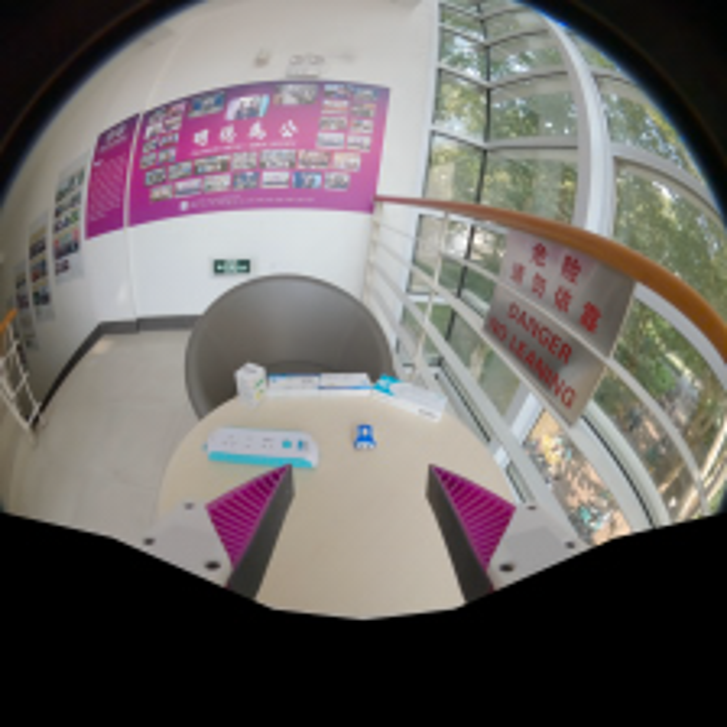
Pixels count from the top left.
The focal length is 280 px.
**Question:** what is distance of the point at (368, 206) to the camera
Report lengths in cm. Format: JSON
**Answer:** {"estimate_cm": 202.1}

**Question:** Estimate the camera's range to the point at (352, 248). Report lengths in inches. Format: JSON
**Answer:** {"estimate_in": 86.6}

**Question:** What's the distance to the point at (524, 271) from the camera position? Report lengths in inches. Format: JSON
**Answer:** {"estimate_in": 22.5}

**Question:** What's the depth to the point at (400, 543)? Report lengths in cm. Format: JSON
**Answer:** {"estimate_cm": 33.8}

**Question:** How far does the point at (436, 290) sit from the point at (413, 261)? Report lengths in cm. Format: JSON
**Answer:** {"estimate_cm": 150.4}

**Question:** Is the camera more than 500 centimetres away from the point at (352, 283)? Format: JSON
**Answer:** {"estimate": false}

